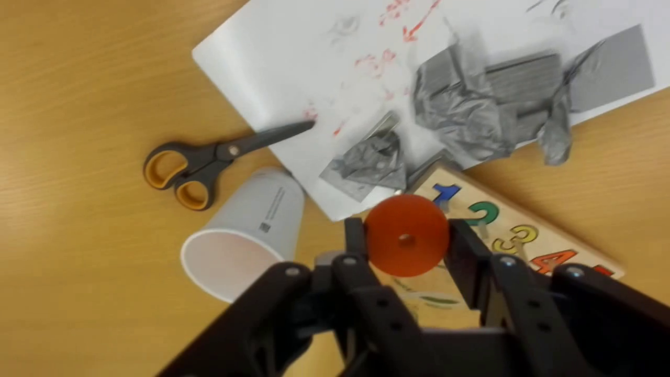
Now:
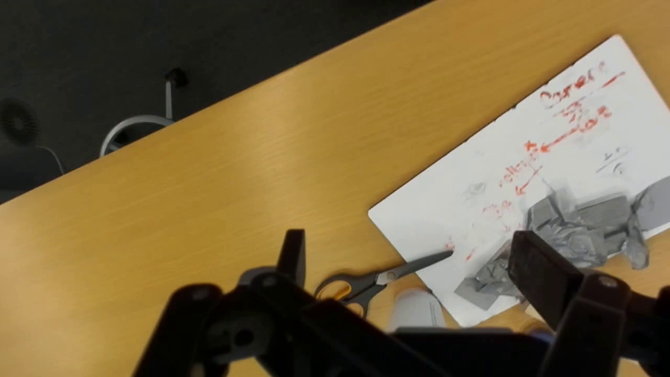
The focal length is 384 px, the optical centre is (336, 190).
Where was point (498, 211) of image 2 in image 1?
[377, 67]
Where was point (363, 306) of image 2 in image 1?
[207, 186]
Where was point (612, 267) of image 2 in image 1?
[519, 161]
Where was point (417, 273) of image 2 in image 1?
[271, 148]
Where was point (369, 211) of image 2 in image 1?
[194, 53]
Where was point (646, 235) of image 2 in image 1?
[575, 119]
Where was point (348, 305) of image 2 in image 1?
[188, 183]
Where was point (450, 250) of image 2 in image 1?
[311, 120]
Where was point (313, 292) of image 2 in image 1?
[144, 163]
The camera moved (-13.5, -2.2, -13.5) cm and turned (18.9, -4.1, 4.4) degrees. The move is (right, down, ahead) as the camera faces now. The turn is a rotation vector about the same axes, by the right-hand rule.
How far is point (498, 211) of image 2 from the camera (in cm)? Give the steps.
Same point in image 1: (377, 67)
Lens distortion: small
With the camera's turn undone = (377, 67) rotated by (-18.9, 4.1, -4.4) degrees = (398, 193)
Disparity in x = 398 - 498 = -100 px
Pixels from centre = 398 - 336 = 62 px
Depth = (focal length × move right - pixels from centre × move ahead) / disparity = (384 × (-13.5) - 62 × (-13.5)) / (-100) = (-5184 - (-837)) / (-100) = -4347 / (-100) = 43.5 cm
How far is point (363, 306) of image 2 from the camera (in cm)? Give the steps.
Same point in image 1: (207, 186)
Lens distortion: small
With the camera's turn undone = (207, 186) rotated by (-18.9, 4.1, -4.4) degrees = (236, 325)
Disparity in x = 236 - 363 = -127 px
Pixels from centre = 236 - 336 = -100 px
Depth = (focal length × move right - pixels from centre × move ahead) / disparity = (384 × (-13.5) - (-100) × (-13.5)) / (-127) = (-5184 - 1350) / (-127) = -6534 / (-127) = 51.4 cm
